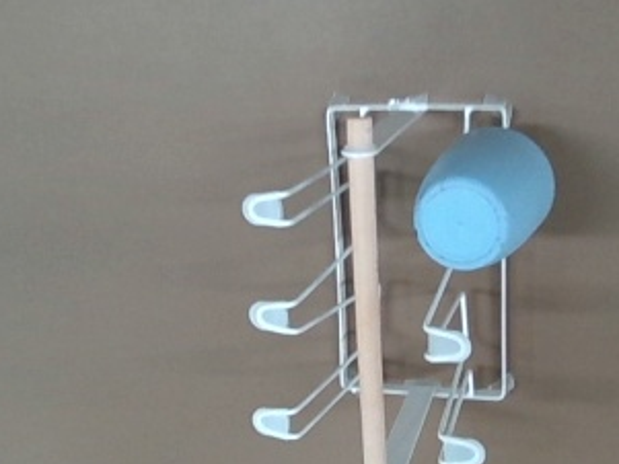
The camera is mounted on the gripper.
### Which has more distance from the camera: point (x=130, y=152) or point (x=541, y=210)?
Point (x=130, y=152).

### Which has more distance from the camera: point (x=79, y=376) or point (x=467, y=417)?
Point (x=79, y=376).

### how far away is point (x=13, y=130) from the camera in this shot
Answer in cm. Round it.
69 cm.

### Depth reading at point (x=258, y=444)? Answer in cm. Round it.
70 cm.

### If I'm looking through this camera, how far away is point (x=128, y=426)? Answer in cm. Round it.
74 cm.

